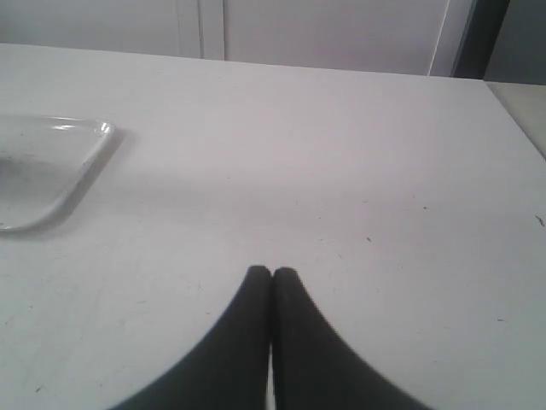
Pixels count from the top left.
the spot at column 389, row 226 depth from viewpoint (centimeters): 38.1
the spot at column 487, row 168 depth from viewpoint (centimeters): 46.6
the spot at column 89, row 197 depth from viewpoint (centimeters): 39.9
